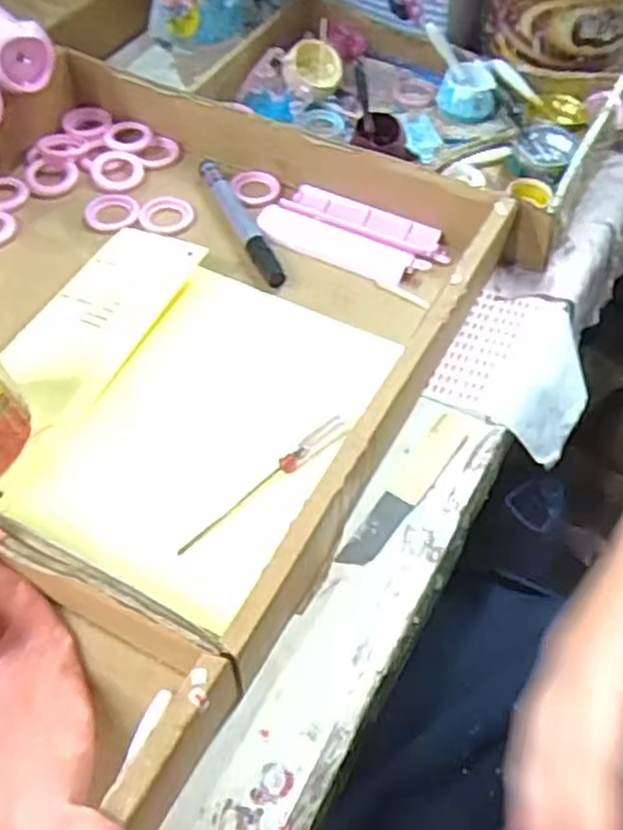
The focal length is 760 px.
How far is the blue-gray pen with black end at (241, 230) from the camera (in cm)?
53.1
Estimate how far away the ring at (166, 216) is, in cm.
54.2
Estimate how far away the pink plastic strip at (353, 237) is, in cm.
53.4
